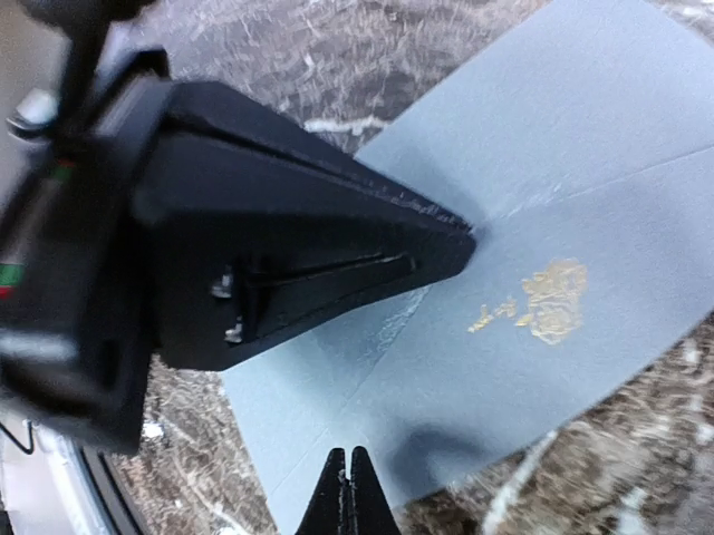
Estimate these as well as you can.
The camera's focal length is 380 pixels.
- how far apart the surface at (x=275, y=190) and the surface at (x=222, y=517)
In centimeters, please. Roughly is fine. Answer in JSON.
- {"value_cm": 14}
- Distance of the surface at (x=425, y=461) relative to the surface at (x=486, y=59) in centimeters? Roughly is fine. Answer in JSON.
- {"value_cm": 13}
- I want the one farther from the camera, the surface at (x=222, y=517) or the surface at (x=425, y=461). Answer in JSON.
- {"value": "surface at (x=222, y=517)"}
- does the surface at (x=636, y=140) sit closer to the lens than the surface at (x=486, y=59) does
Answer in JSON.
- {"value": true}
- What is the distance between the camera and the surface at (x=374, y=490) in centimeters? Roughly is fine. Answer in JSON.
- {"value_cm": 7}
